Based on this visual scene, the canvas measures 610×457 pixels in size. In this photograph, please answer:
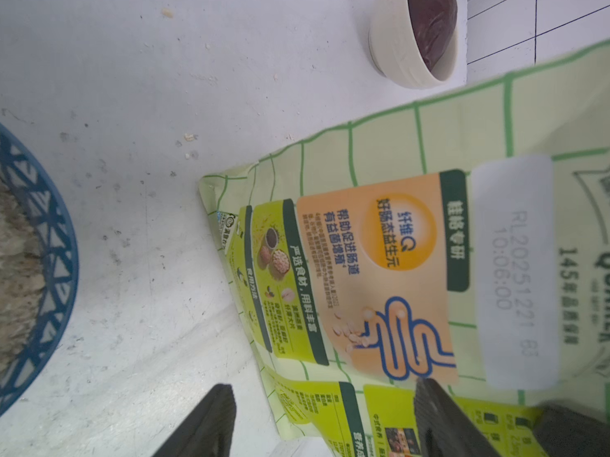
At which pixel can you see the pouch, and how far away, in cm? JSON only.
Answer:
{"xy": [375, 265], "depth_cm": 9.8}

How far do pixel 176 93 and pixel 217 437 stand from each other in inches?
6.75

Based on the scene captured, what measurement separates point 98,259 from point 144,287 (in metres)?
0.03

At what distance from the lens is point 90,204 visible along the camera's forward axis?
14.4 cm

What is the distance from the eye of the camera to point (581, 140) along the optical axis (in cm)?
6.2

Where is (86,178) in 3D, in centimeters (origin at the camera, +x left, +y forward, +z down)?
(11.0, 14.3, -2.4)

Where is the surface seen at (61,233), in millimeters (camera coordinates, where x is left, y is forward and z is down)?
(85, 98, 2)

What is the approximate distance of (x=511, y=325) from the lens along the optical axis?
78mm

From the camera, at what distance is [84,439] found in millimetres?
142

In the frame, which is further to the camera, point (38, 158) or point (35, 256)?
point (38, 158)

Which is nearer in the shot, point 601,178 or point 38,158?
point 601,178

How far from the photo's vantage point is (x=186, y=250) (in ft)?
0.57

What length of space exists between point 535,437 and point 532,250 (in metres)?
0.05

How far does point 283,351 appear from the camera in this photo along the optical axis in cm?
14.5

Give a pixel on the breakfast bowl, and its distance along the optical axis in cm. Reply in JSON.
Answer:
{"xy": [50, 227], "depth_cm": 9.9}

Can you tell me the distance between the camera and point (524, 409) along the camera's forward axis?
0.08 meters

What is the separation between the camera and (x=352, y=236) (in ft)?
0.33

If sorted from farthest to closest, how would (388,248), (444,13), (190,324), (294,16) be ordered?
(444,13) > (294,16) > (190,324) > (388,248)

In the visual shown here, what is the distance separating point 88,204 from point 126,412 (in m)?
0.11
